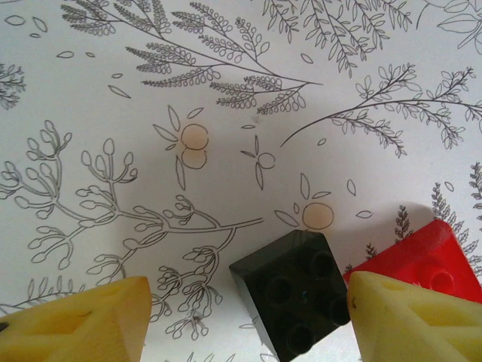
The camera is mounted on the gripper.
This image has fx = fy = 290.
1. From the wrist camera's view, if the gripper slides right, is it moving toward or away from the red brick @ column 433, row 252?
toward
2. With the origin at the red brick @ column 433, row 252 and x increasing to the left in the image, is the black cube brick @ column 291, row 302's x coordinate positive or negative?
positive
